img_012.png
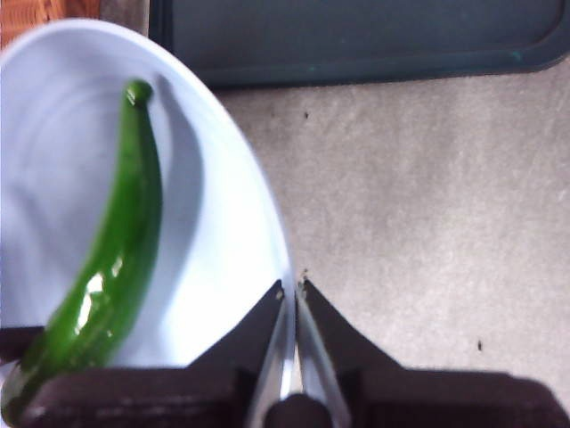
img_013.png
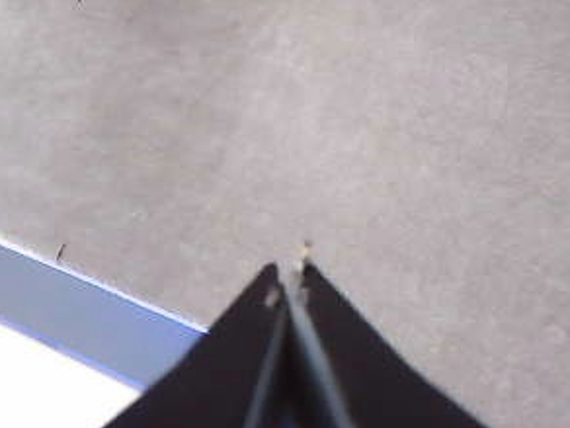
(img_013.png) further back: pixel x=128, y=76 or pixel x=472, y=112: pixel x=128, y=76
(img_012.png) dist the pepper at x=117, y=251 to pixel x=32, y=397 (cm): 7.5
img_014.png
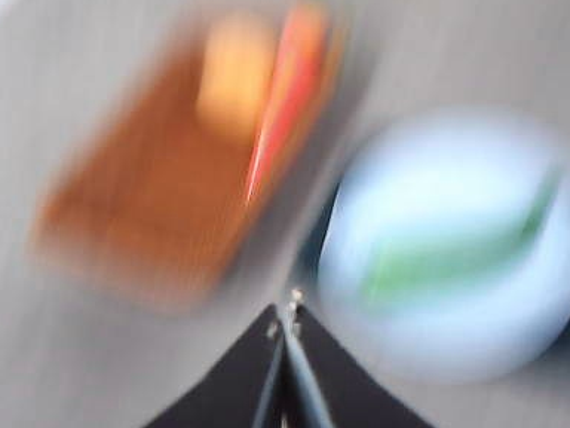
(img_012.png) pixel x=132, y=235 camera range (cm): 15.8
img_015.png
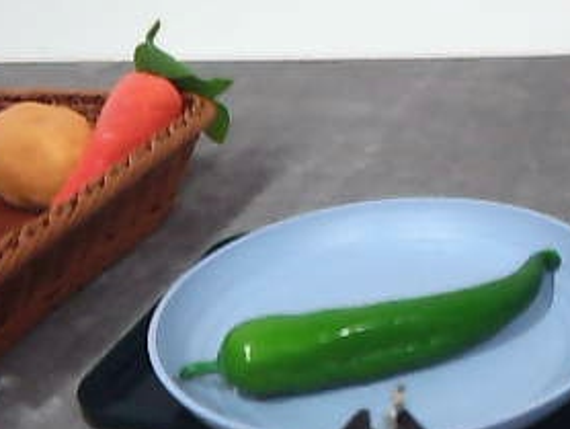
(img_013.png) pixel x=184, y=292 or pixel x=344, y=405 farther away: pixel x=184, y=292
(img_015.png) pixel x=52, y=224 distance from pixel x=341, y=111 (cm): 31.9
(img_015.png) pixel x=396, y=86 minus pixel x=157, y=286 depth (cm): 23.8
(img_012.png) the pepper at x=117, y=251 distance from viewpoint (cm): 15.8
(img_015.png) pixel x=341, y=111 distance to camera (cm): 69.6
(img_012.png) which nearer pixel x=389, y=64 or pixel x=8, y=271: pixel x=8, y=271
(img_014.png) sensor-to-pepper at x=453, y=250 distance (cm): 53.0
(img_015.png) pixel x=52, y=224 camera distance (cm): 42.5
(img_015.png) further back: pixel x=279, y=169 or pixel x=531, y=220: pixel x=279, y=169
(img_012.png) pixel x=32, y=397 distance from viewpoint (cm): 16.8
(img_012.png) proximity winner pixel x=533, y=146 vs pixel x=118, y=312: pixel x=118, y=312
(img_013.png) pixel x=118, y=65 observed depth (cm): 50.9
